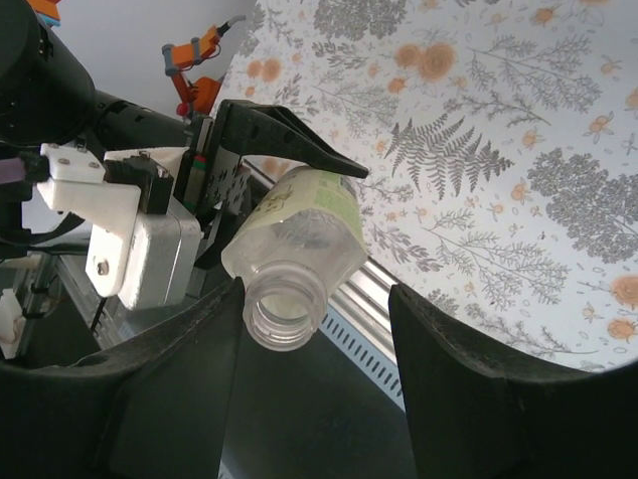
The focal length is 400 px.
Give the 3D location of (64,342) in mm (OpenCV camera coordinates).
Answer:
(-693, 281, 1075)

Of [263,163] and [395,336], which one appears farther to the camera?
[263,163]

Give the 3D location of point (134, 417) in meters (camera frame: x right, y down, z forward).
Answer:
(-0.029, 0.028, 0.061)

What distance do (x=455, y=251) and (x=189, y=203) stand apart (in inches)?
13.87

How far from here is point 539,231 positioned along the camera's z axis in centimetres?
41.9

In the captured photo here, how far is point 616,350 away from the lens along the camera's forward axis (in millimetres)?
378

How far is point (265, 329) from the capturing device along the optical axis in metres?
0.178

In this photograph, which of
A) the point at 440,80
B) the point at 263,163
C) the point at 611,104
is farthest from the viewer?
the point at 263,163

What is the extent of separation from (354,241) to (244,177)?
0.419 feet

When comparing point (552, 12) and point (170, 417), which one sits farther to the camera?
point (552, 12)

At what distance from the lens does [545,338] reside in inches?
16.26

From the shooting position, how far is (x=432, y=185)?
1.605 feet

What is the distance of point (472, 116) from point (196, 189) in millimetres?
375

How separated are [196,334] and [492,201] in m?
0.426

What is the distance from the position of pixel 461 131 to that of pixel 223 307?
433 mm

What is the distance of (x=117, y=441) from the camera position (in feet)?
0.198

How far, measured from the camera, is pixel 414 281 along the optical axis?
500 mm

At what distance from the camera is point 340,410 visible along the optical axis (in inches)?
21.96

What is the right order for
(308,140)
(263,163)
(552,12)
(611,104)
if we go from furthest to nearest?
1. (263,163)
2. (552,12)
3. (611,104)
4. (308,140)

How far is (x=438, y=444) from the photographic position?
8.7 centimetres

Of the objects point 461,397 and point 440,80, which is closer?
point 461,397

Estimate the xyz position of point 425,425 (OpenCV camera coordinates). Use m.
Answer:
(0.026, 0.046, 0.098)
